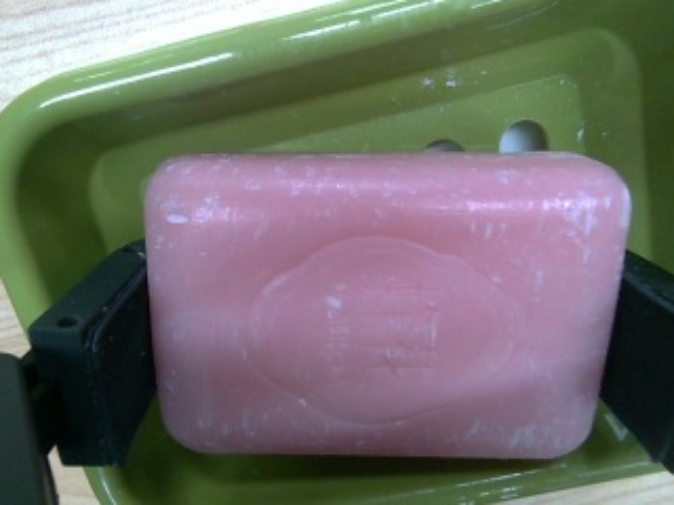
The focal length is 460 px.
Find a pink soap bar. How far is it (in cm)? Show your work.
Position in the image: (384, 287)
Endpoints: (152, 306), (613, 306)
Apparent size = 613 - 152 = 461 px
Real size ~ 7.3 cm
Distance from the camera = focal length * real size / apparent size = 460 * 7.3 / 461 = 7.3 cm
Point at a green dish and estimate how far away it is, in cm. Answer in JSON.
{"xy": [365, 74], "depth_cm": 8.1}
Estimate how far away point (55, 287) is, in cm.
7.6
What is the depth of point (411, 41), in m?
0.069
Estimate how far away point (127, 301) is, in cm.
7.4
